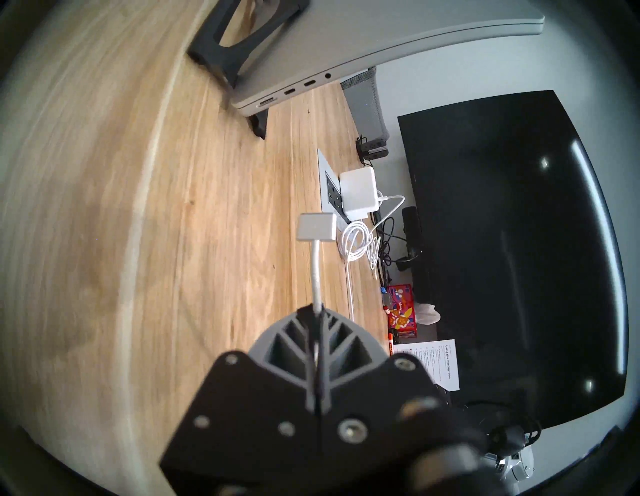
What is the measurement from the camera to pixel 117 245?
0.313ft

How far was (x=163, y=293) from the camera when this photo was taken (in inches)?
4.50

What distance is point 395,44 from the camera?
124 millimetres

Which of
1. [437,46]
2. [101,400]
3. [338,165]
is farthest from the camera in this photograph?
[338,165]

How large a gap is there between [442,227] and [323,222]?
114.8 cm

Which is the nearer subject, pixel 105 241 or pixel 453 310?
pixel 105 241

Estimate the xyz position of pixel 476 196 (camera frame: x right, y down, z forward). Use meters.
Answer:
(0.736, -0.233, 1.064)

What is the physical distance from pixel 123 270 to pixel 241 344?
9.3cm

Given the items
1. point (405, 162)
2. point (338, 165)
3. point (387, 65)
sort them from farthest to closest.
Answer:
point (387, 65)
point (405, 162)
point (338, 165)

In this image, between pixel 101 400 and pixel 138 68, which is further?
pixel 138 68

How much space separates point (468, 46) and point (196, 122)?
2.041 metres

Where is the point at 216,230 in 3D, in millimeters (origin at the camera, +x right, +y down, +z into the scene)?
(-67, -10, 157)

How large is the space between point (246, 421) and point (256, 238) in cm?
15.7

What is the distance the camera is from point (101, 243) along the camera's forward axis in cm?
8.9

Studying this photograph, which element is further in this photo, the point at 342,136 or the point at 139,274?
the point at 342,136

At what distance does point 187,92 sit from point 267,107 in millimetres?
55

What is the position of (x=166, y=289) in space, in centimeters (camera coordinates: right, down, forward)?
(-7.7, 2.2, 11.6)

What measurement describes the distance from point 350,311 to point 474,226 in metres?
0.903

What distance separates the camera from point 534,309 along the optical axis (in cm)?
90.2

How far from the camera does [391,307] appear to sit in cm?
105.8

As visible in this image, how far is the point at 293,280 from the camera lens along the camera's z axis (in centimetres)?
25.2

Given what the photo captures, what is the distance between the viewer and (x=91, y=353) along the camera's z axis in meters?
0.077

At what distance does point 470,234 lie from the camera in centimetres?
104.9
